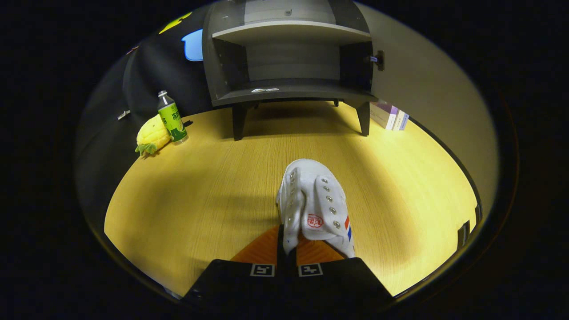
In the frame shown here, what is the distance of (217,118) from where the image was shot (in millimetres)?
442

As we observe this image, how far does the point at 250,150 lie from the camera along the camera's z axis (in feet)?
0.957

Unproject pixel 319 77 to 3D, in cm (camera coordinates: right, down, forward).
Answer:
(11.1, -35.4, 41.2)

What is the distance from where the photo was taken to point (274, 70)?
0.394 metres

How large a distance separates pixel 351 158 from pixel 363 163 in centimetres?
2.7

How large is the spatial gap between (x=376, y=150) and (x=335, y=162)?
11.5 cm

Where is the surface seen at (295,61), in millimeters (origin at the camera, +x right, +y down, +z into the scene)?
(25, -404, 369)

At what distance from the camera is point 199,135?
1.206ft

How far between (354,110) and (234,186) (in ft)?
1.539

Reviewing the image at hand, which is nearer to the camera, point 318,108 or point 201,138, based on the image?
point 201,138

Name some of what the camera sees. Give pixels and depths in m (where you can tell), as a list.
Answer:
- green bottle (171, 118): 0.289 m
- white shoe (311, 202)
- shoe cabinet (289, 58): 0.358 m
- pineapple toy (153, 134)

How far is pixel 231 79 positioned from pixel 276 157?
256 mm

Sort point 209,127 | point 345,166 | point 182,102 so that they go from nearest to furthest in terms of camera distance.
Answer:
1. point 345,166
2. point 209,127
3. point 182,102

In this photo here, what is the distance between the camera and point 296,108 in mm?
446

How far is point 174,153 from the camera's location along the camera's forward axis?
1.018ft

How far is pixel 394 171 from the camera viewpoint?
23.5 centimetres

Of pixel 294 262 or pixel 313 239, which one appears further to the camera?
pixel 313 239

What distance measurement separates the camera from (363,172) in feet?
0.780
